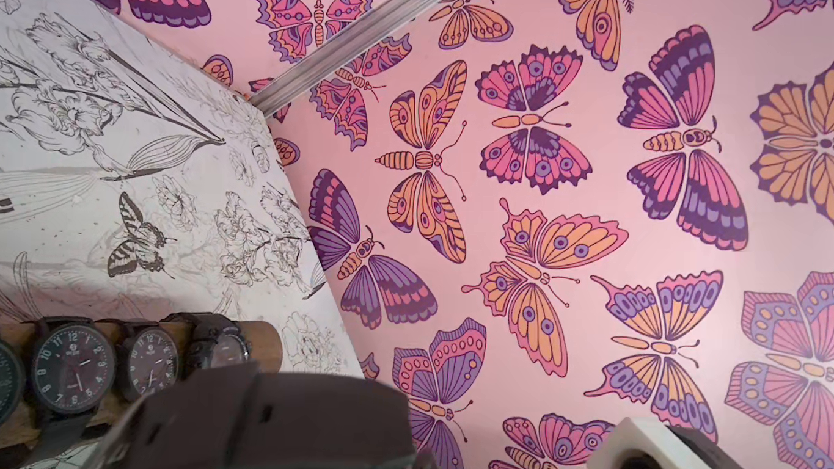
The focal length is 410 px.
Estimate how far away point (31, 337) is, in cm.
19.2
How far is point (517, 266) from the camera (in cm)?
67.1
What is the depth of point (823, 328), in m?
0.566
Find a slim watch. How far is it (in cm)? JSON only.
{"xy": [74, 354], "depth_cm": 20.2}
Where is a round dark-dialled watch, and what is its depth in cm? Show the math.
Position in the image: (147, 349)
Endpoints: (118, 360), (176, 345)
Size in the image = √((176 - 118)² + (360 - 345)²) = 60 px
Physical size ≈ 3.4 cm
Depth = focal length · physical size / size in the image = 410 · 3.4 / 60 = 23.2 cm
